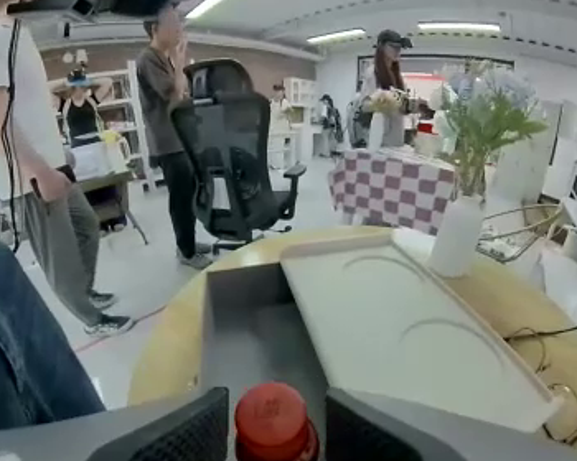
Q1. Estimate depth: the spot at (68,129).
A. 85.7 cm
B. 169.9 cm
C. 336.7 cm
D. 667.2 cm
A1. B

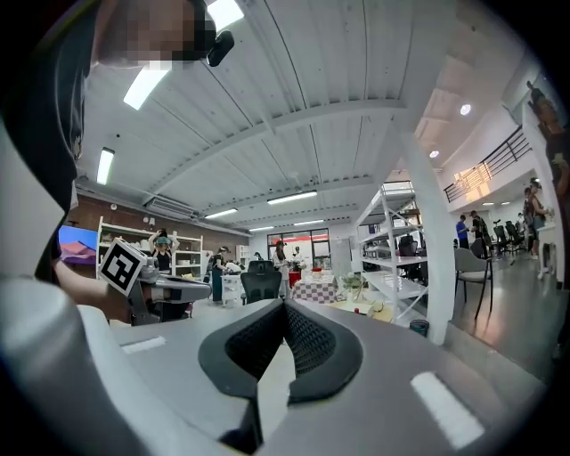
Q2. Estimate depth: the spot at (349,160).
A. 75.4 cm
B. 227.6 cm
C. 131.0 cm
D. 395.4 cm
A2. B

